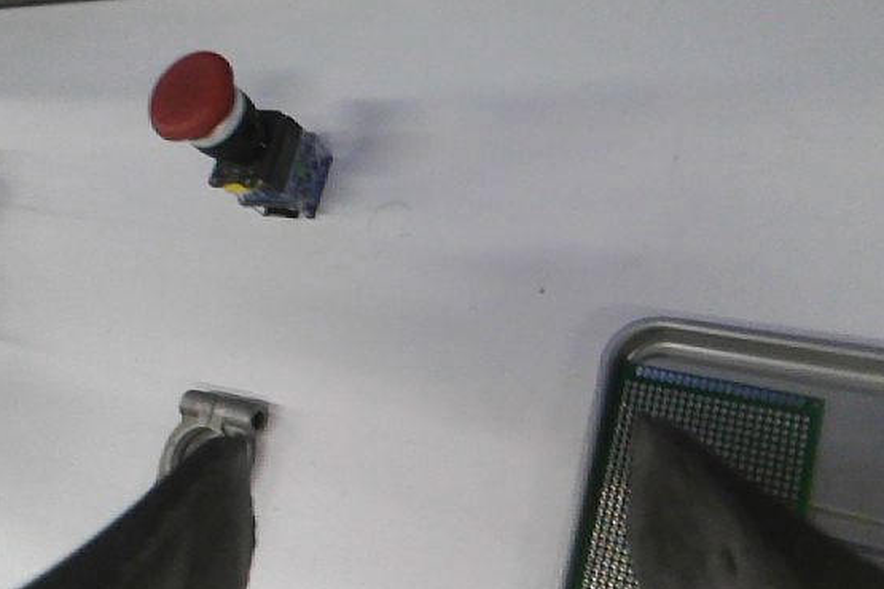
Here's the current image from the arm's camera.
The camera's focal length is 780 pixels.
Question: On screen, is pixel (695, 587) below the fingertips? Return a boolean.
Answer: True

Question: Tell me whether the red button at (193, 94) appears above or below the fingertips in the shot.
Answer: Above

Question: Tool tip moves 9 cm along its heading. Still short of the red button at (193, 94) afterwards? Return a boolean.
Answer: True

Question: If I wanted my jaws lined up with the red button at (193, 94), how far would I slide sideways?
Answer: 9.1 cm left

